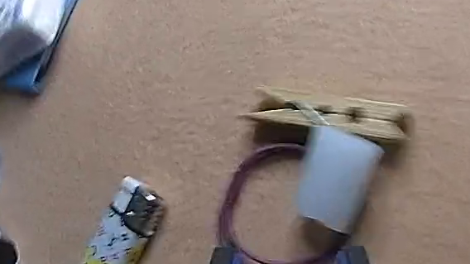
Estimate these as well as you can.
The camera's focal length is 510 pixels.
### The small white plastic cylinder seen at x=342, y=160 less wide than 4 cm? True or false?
True.

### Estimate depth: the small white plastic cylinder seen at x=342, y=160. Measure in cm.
Roughly 14.7 cm.

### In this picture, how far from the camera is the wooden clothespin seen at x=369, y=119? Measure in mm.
Roughly 168 mm.

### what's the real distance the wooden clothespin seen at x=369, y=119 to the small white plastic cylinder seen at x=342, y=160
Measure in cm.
Roughly 2.7 cm.

